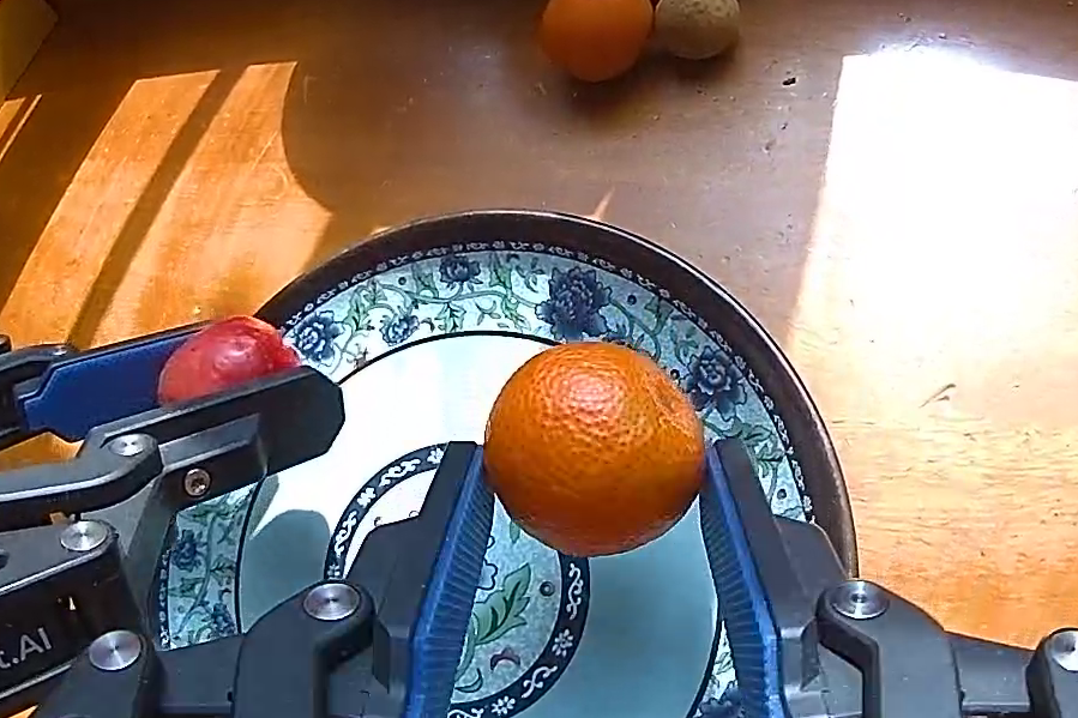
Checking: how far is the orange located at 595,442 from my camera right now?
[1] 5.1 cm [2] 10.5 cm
[2]
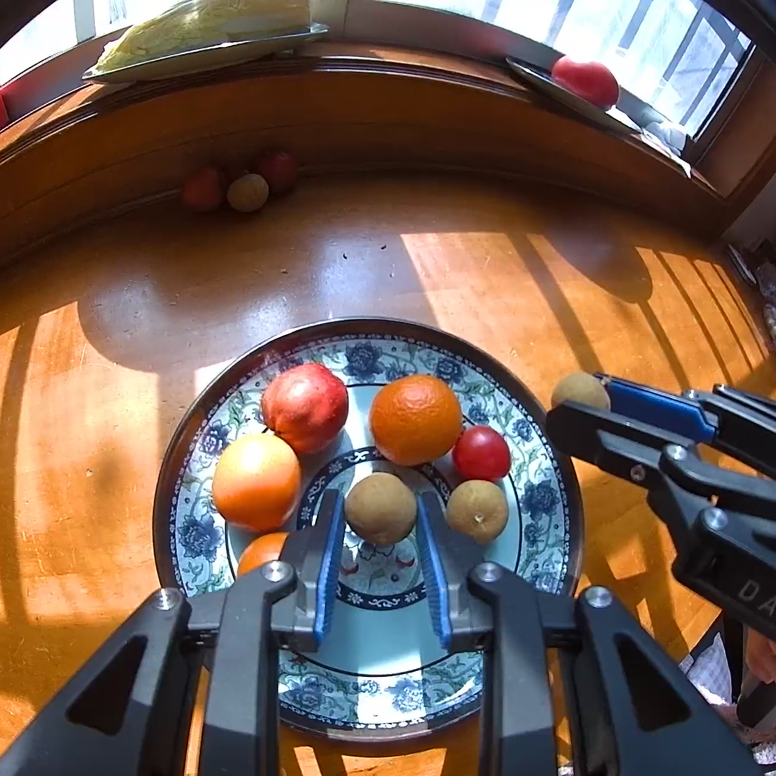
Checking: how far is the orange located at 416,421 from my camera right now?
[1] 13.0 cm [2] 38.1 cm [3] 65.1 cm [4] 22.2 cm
[1]
